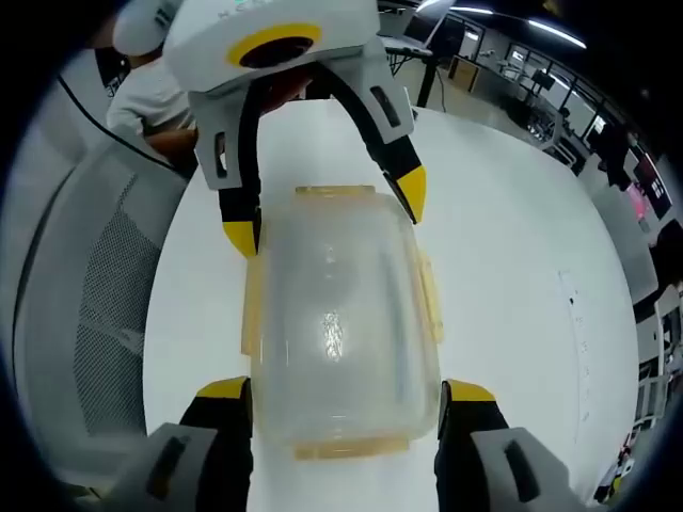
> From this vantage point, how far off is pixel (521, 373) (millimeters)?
174 millimeters
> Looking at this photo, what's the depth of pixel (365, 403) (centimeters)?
15.6 centimeters
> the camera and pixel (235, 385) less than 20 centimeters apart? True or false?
true
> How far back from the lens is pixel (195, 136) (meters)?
0.482 meters
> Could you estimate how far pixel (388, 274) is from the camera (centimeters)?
19.8 centimeters
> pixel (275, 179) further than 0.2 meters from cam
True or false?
true
